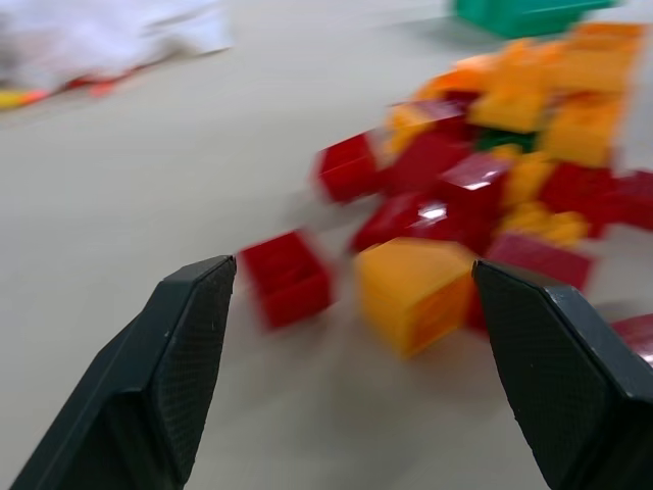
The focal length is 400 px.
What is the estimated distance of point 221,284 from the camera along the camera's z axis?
9.3 cm

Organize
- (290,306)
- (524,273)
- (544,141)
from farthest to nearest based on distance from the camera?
(544,141), (290,306), (524,273)

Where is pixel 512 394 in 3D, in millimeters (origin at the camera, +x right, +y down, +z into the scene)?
(39, 31, 84)

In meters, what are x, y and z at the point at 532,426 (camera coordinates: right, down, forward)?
(0.039, 0.035, 0.077)

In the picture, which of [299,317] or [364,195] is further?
[364,195]

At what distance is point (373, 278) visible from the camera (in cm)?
13.9

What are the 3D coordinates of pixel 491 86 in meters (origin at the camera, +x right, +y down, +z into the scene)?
(0.093, -0.091, 0.226)

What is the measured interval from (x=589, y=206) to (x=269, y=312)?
5.92 inches

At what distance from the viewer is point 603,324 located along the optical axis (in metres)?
0.066

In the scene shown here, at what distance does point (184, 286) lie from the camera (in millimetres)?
76

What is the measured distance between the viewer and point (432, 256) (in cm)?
14.0

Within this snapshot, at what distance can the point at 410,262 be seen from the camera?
0.454 feet

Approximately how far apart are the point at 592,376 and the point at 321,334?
10.7 cm

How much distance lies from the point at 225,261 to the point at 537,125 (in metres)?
0.192

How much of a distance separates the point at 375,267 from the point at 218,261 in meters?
0.061

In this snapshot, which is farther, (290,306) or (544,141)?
(544,141)

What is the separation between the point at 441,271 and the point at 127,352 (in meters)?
0.100

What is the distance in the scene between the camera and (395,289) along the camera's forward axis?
130 mm

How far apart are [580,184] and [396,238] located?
0.310 ft

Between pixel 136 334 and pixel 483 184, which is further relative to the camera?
pixel 483 184

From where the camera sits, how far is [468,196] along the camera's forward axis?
0.569 ft

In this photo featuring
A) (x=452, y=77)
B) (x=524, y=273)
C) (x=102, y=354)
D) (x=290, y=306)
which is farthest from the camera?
(x=452, y=77)

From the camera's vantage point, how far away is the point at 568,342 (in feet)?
0.215
